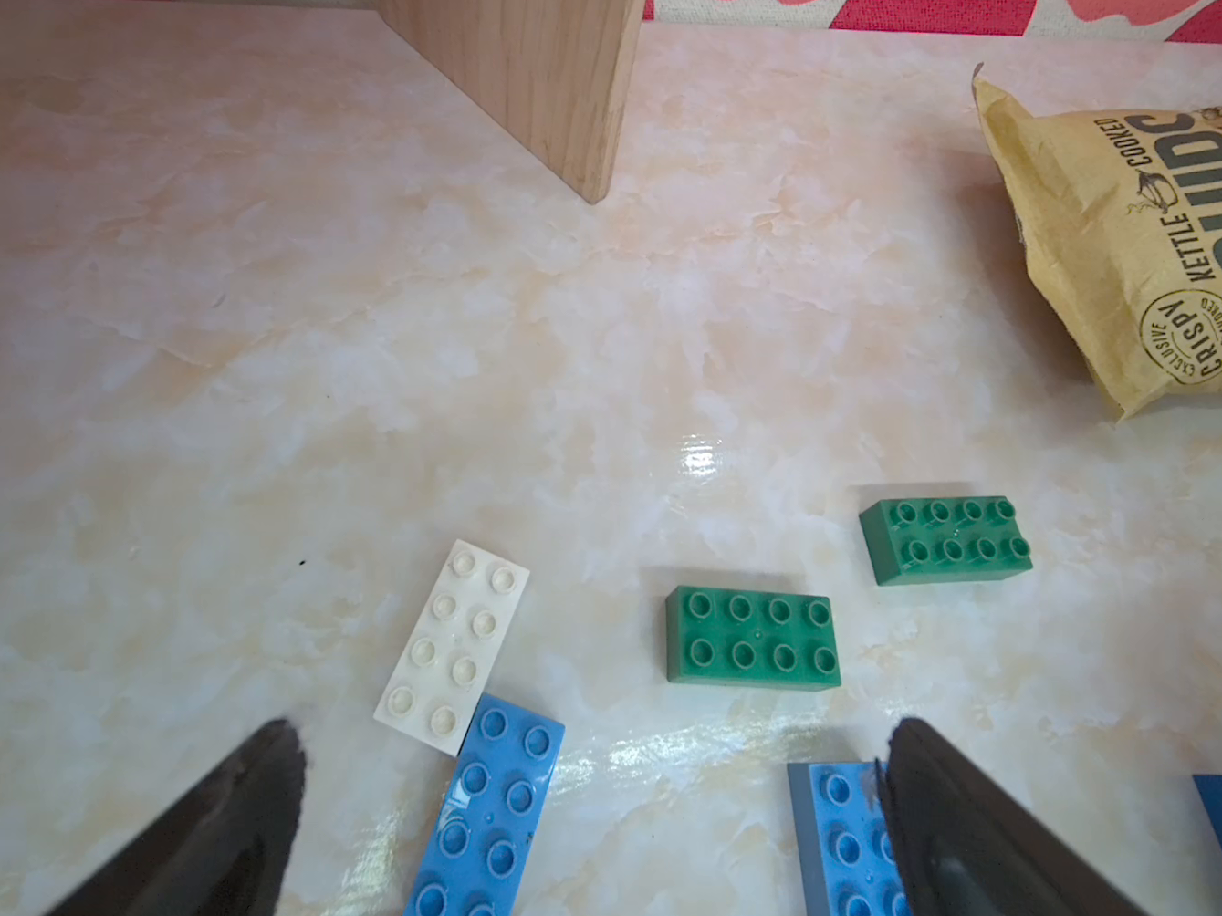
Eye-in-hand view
distance from the white brick near (454, 647) to the light-blue brick near (488, 826) = 54 millimetres
width of the white brick near (454, 647) = 32 millimetres
the white brick near (454, 647) depth (from camera) = 221 millimetres
